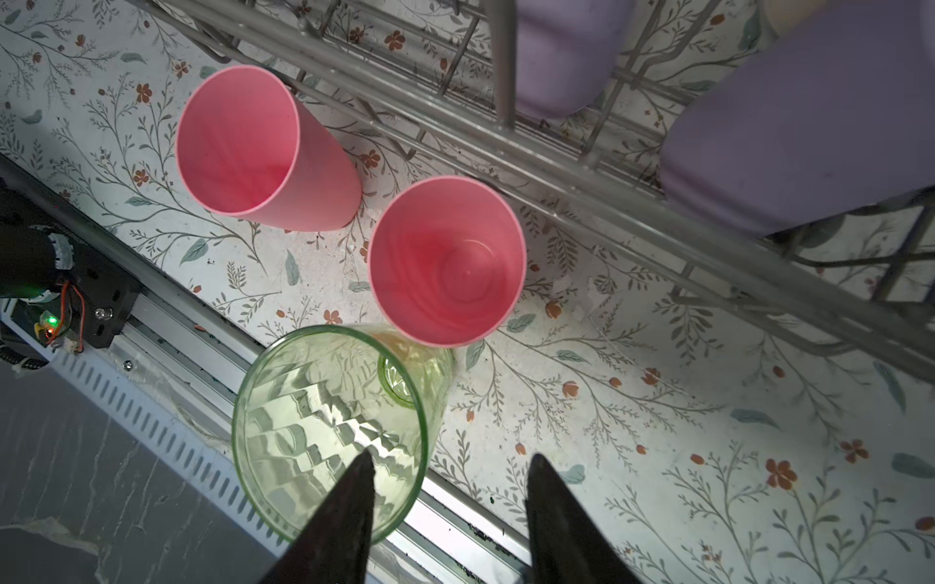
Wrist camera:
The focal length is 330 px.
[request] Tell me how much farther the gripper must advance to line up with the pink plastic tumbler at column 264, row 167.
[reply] 19.7 centimetres
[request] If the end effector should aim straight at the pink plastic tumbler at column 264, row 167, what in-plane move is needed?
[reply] Left by 13.7 centimetres and up by 5.0 centimetres
